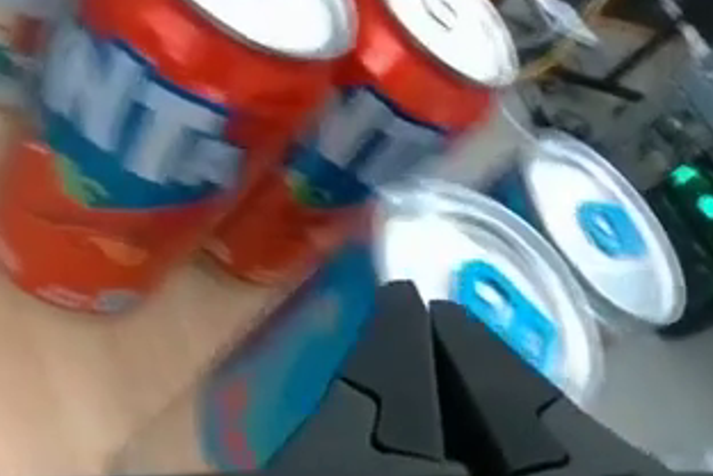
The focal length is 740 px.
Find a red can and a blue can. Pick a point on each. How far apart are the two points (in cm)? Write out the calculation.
Red can: at (197, 53), depth ≈ 15.4 cm
Blue can: at (563, 184), depth ≈ 17.3 cm
Gap across the image ≈ 8.5 cm
Depth gap = 17.3 - 15.4 = 1.9 cm
Total distance = √(gap across the image² + depth gap²) = √(8.5² + 1.9²) = 8.7 cm
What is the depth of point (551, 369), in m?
0.132
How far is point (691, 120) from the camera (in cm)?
247.8
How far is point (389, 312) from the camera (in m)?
0.098
